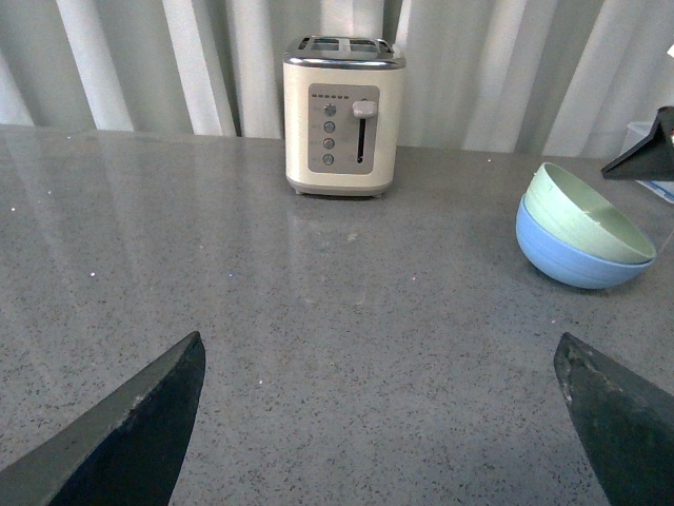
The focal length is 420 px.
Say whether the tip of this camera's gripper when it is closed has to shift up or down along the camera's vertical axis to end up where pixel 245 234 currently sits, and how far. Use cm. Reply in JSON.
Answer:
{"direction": "up", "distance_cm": 5.0}

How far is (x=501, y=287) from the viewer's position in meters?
0.422

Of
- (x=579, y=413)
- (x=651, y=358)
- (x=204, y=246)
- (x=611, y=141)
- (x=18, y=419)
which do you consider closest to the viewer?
(x=579, y=413)

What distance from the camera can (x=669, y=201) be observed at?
24.41 inches

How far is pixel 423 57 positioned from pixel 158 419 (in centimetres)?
73.7

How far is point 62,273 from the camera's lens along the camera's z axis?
0.415 metres

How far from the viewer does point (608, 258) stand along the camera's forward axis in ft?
1.237

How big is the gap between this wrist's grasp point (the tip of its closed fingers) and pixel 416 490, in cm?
18.8

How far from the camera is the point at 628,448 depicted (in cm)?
7.9

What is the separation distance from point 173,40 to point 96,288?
1.668 ft

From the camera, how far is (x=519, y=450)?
0.271 m

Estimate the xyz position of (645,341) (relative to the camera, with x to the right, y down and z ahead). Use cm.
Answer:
(27.0, 7.1, 36.4)

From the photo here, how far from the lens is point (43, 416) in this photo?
277 mm

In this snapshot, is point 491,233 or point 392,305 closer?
point 392,305

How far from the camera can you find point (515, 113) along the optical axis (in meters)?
0.737

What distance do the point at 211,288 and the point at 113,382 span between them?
0.409ft

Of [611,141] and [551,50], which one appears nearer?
[551,50]

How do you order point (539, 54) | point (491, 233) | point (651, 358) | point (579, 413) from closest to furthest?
point (579, 413) < point (651, 358) < point (491, 233) < point (539, 54)

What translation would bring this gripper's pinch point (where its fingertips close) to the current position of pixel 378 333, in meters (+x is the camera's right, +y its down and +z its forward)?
(0.027, 0.042, 0.257)

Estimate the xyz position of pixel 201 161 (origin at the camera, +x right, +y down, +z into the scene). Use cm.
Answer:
(-22.2, -16.0, 68.8)

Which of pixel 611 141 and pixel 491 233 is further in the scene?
pixel 611 141

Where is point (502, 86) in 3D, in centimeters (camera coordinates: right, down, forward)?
(28.1, -29.2, 70.8)

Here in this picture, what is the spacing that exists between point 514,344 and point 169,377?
1.087 feet

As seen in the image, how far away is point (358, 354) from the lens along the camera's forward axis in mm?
337

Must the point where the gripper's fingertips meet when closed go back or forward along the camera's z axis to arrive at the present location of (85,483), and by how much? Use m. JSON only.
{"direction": "back", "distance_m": 0.042}

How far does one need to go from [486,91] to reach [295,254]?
19.07 inches

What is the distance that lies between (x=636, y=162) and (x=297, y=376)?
0.368 metres
